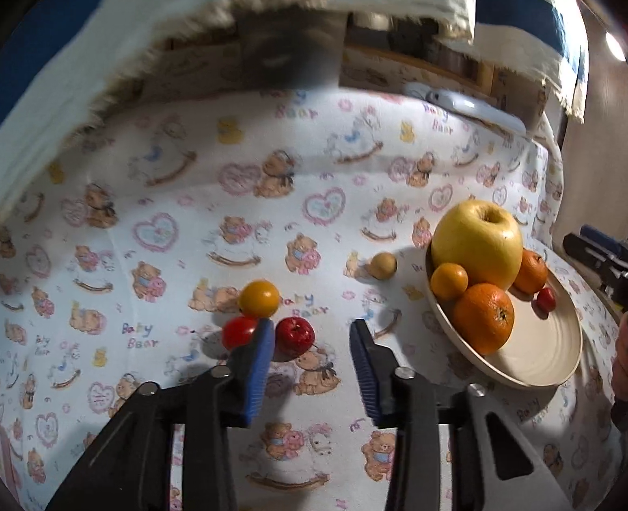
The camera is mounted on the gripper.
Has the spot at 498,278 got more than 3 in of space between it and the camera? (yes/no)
yes
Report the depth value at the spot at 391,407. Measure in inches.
2.5 in
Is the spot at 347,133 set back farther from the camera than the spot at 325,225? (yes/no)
no
